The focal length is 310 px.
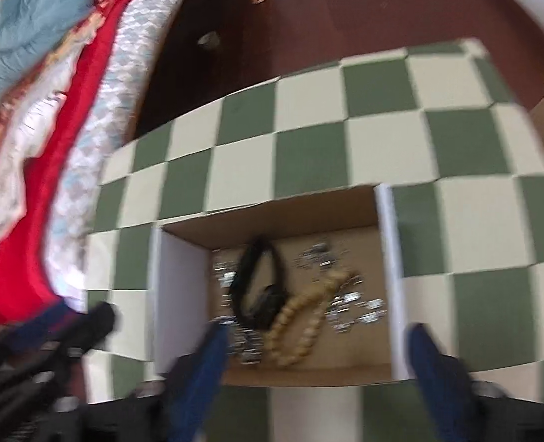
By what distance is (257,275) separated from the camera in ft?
0.86

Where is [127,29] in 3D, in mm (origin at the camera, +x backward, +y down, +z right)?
(-626, -502, -396)

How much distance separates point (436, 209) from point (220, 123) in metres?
0.25

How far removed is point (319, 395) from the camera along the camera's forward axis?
21.0 centimetres

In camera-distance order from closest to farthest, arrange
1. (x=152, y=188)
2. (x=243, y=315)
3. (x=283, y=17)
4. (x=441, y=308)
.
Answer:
(x=441, y=308)
(x=243, y=315)
(x=152, y=188)
(x=283, y=17)

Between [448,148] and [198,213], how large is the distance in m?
0.25

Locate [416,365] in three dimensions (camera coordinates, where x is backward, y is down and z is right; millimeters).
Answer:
(-74, 41, 41)

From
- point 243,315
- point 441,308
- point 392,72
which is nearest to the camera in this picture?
point 441,308

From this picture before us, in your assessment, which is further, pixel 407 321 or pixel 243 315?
pixel 243 315

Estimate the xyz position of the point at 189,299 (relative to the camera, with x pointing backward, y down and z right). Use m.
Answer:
(-0.253, 0.066, -0.073)

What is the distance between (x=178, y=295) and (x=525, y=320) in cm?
27.9

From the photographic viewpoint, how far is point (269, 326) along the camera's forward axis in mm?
238

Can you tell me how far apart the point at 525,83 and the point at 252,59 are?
93.9 centimetres

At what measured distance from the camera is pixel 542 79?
0.59 meters

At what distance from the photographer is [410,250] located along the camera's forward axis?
0.22 m

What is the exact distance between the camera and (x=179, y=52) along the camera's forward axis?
1.29 meters

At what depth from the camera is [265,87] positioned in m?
0.34

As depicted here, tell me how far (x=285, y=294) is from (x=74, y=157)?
472mm

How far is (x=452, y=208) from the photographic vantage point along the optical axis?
0.21 metres

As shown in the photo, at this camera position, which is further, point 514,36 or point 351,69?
point 514,36

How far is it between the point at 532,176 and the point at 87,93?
744 mm

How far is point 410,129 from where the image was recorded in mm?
251

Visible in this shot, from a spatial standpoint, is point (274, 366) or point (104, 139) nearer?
point (274, 366)
